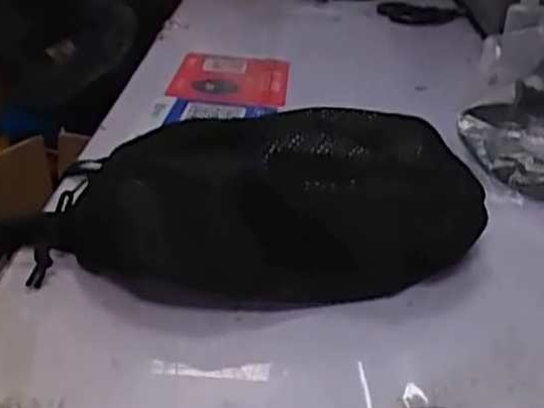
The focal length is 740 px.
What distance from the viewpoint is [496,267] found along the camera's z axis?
48.0 cm

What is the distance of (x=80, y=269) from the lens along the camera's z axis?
450 mm

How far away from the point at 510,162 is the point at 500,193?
2.9 cm

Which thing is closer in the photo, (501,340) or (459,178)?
(501,340)

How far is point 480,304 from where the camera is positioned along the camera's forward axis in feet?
1.440

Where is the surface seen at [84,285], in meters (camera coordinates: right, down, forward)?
(-0.111, 0.048, 0.441)

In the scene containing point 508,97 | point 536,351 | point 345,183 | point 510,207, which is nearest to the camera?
point 536,351

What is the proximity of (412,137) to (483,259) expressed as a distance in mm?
91

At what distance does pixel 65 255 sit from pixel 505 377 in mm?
266

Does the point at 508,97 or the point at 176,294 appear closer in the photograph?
the point at 176,294

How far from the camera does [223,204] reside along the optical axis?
43.8 cm

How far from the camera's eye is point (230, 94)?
674 mm

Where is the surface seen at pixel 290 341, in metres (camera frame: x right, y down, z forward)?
(0.010, 0.077, 0.416)

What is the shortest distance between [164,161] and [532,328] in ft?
0.793

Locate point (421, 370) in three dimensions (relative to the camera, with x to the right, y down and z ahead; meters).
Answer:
(0.079, 0.088, 0.394)

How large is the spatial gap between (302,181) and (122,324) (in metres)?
0.135

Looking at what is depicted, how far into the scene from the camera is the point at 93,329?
1.338 feet

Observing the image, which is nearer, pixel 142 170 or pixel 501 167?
pixel 142 170

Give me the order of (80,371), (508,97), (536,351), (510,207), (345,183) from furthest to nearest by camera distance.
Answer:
(508,97)
(510,207)
(345,183)
(536,351)
(80,371)

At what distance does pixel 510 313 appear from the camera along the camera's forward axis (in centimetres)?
43.7

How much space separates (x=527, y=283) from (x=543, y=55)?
0.321 m

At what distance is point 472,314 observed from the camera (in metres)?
0.428

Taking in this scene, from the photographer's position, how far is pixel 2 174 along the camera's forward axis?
1.337 metres
